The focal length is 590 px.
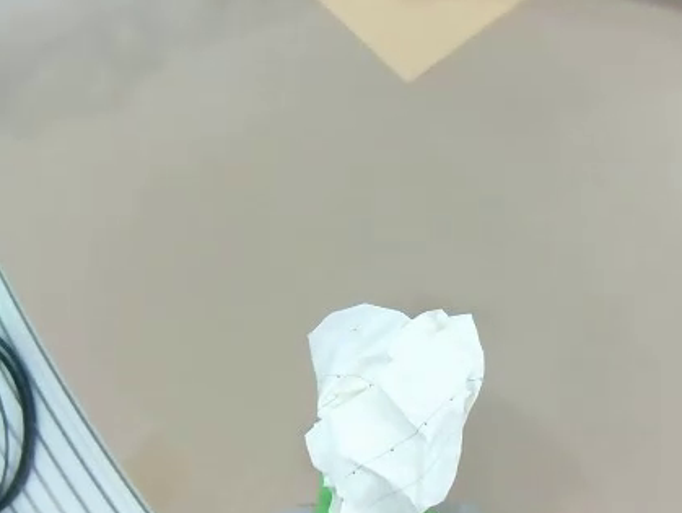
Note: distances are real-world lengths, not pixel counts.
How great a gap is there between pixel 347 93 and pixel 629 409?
0.285 metres

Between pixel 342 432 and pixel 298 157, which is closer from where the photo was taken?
pixel 342 432

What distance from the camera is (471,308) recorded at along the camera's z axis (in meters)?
0.365

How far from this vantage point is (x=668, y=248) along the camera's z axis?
0.352 m

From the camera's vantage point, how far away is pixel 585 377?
1.132 ft

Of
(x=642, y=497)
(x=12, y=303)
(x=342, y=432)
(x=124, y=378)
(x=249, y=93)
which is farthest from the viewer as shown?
(x=12, y=303)

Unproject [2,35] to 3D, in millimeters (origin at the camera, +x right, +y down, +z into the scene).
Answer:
(-328, -219, 480)

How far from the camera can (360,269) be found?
0.381 meters

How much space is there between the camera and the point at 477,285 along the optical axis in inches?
14.46

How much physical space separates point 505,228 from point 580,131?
0.090m

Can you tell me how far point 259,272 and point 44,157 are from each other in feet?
0.711

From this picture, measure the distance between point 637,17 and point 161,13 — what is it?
37.7 centimetres

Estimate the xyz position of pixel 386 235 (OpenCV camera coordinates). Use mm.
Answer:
(29, -14, 383)

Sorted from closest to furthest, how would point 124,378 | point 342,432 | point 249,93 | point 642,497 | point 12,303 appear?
point 342,432
point 642,497
point 124,378
point 249,93
point 12,303

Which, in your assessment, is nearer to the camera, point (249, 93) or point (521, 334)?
point (521, 334)

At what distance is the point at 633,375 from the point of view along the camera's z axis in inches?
13.39

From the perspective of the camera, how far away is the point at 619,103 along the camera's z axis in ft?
1.236

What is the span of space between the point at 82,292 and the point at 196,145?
13.6 centimetres

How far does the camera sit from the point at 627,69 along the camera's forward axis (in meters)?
0.381

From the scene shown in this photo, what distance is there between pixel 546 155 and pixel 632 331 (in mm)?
130

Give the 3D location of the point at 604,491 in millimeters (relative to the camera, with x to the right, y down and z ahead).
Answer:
(167, 147, 328)

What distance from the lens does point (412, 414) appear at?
107 millimetres
